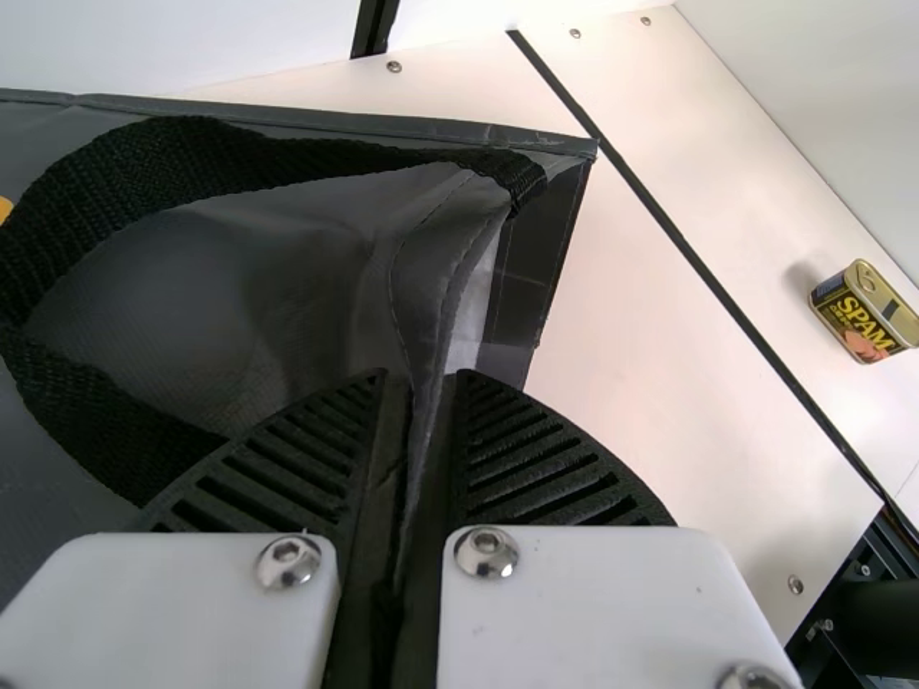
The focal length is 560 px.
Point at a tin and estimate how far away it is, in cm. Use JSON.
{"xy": [863, 312], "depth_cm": 54.4}
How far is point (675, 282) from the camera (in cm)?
52.6
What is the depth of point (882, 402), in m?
0.557
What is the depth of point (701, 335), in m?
0.508
